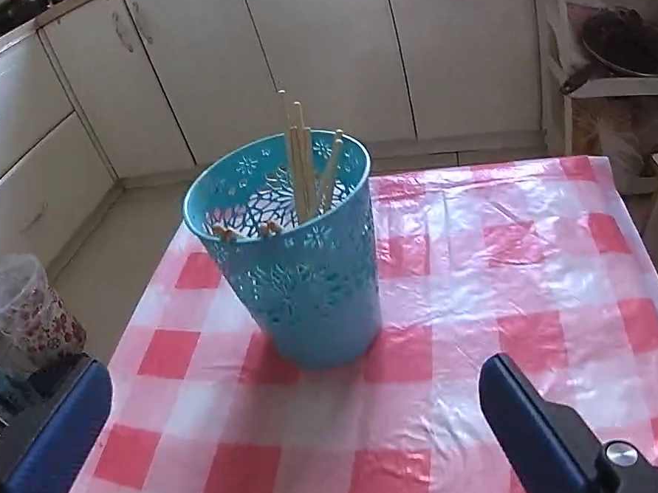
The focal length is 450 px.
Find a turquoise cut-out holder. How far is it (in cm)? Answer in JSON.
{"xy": [300, 259], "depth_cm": 27.6}
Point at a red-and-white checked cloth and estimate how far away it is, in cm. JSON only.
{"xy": [370, 480], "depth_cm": 27.9}
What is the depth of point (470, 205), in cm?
45.9
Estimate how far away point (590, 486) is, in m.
0.062
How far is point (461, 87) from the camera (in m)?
1.118
